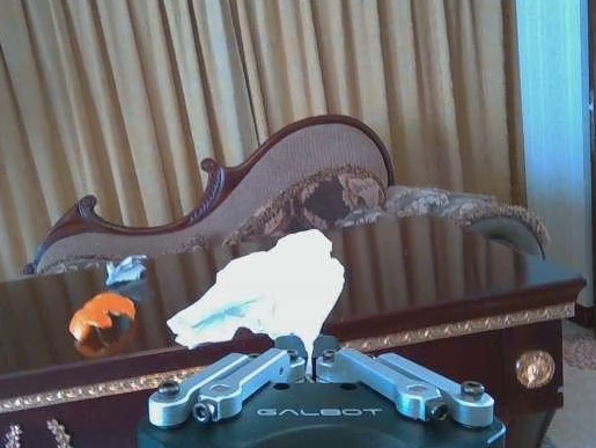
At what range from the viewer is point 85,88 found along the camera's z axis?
2.412 metres

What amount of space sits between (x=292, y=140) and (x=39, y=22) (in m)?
1.521

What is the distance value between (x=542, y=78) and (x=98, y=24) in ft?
7.217

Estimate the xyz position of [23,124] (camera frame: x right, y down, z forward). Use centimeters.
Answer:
(-148.7, -54.1, 240.0)

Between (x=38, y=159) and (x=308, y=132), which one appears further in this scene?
(x=38, y=159)

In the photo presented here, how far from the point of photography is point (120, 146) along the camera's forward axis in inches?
97.42

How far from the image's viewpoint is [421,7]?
8.382ft

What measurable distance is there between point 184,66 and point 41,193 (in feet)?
3.524

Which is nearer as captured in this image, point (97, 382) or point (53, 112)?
point (97, 382)

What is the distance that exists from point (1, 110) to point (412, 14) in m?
2.296

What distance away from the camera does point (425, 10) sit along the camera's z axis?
2.550m

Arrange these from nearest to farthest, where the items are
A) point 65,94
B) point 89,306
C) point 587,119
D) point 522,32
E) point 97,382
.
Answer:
point 97,382 < point 89,306 < point 587,119 < point 522,32 < point 65,94

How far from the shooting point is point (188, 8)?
2.368 meters

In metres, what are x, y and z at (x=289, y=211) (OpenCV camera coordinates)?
(-0.033, -0.050, 1.784)

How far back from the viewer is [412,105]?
2.614m

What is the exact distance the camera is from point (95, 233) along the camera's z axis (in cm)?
197.5

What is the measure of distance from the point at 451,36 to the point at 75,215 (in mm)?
2179

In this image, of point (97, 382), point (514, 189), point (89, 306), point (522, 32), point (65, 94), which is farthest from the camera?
point (514, 189)

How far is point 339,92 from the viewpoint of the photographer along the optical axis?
2.557 meters

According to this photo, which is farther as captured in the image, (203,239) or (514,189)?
(514,189)

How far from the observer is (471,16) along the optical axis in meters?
2.600

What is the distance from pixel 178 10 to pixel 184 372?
234.6 centimetres

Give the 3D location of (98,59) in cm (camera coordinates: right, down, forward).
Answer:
(-105.7, -87.4, 237.9)
